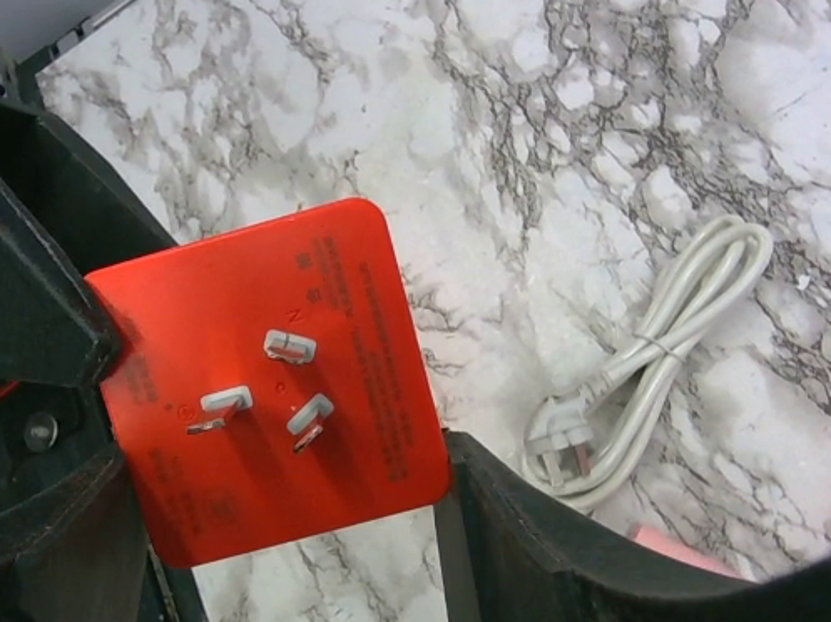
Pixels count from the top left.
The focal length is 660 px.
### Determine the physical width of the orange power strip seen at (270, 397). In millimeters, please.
58 mm

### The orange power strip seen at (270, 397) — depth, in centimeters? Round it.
12 cm

